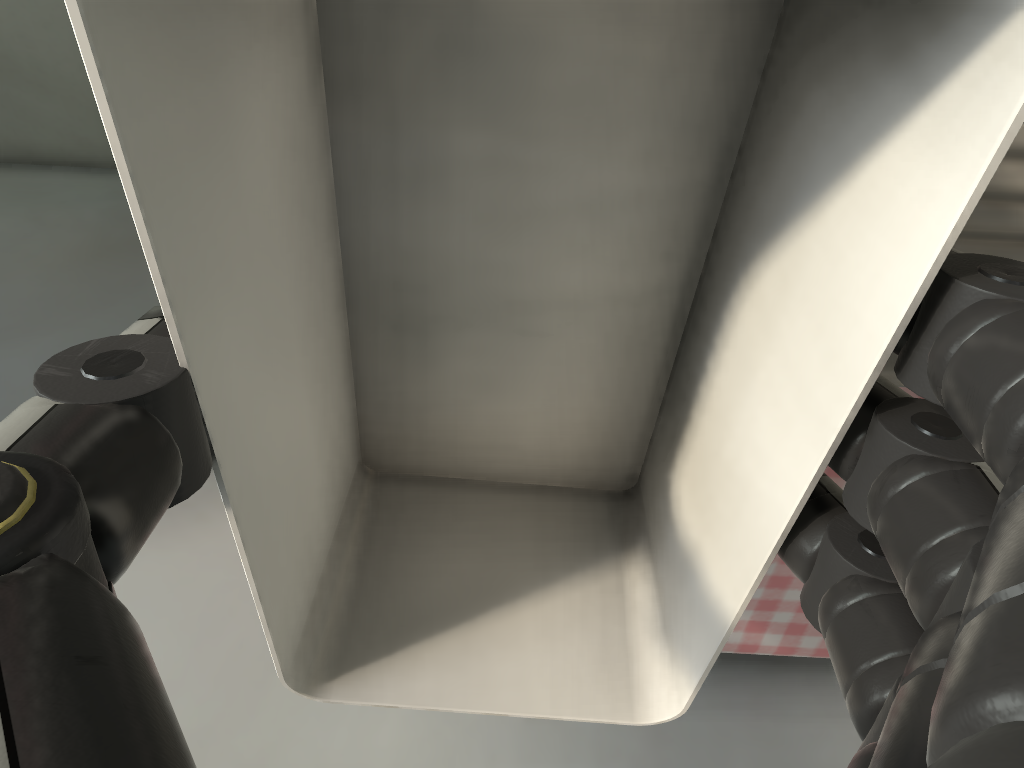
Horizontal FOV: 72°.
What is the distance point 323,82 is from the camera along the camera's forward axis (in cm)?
18.2

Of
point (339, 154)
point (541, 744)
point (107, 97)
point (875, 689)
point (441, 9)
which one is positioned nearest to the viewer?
point (107, 97)

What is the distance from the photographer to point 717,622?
7.43 inches

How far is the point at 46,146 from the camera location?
1.054 m

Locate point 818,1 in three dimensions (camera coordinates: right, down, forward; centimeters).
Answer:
(6.6, -8.2, 15.0)

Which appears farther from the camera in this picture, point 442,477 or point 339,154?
point 442,477

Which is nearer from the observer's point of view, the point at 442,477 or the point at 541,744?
the point at 442,477

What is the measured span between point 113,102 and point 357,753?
1.503ft

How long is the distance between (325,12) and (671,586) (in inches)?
7.71

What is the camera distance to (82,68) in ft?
3.203

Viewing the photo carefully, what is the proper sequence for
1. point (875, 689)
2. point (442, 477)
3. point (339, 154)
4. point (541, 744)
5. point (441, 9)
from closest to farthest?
point (875, 689) < point (441, 9) < point (339, 154) < point (442, 477) < point (541, 744)

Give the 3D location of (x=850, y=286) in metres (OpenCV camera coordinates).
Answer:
(0.063, -0.018, 0.131)

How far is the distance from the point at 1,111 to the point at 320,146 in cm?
113.5

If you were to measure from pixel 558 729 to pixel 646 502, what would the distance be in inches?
10.89

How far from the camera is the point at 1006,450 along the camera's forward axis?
0.094 metres

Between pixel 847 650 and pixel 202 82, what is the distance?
0.510 feet

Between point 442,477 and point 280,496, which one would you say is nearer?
point 280,496

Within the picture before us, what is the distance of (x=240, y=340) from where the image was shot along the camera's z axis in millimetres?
149

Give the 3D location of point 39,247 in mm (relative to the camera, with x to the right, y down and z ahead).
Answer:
(-607, -175, 899)

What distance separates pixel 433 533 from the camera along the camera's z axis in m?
0.267

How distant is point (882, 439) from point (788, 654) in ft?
1.382

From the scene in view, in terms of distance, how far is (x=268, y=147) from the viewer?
0.152 metres

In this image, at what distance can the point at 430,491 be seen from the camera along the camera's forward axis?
11.05 inches
